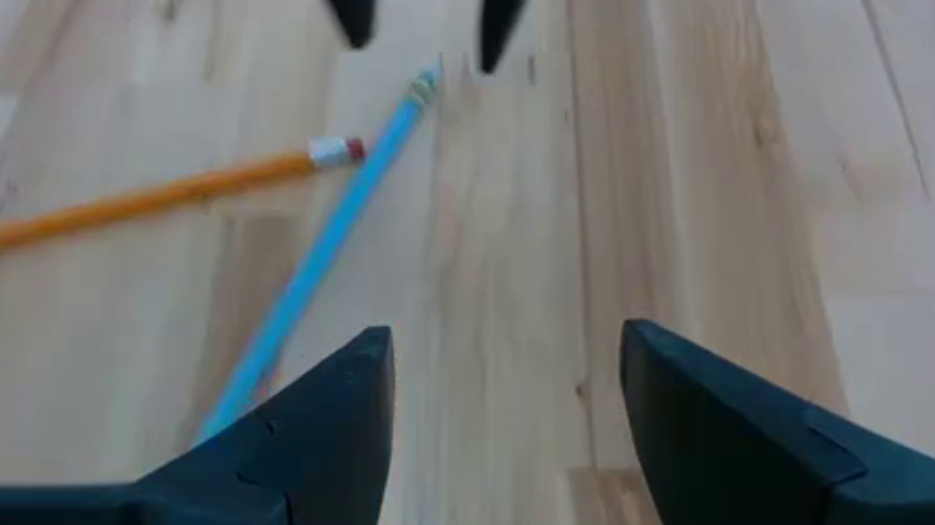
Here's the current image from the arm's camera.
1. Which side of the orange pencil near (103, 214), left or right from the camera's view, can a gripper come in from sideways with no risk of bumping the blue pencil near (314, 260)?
Left
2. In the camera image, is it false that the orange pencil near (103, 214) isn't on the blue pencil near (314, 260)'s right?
No
